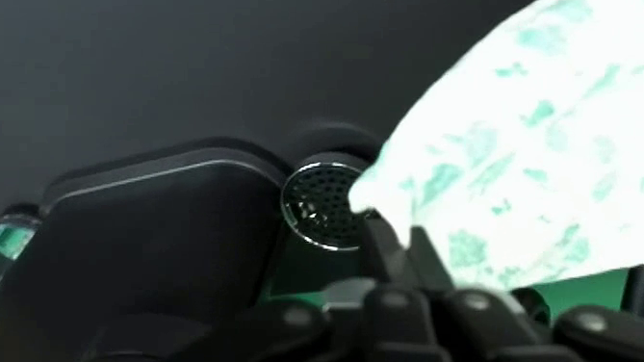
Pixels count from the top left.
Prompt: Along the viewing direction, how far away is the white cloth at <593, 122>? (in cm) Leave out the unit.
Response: 17.5

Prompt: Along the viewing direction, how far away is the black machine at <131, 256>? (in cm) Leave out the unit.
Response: 53.0

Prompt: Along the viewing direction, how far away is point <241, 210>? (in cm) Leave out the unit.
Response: 56.2

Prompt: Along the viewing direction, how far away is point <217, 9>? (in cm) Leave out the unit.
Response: 52.2

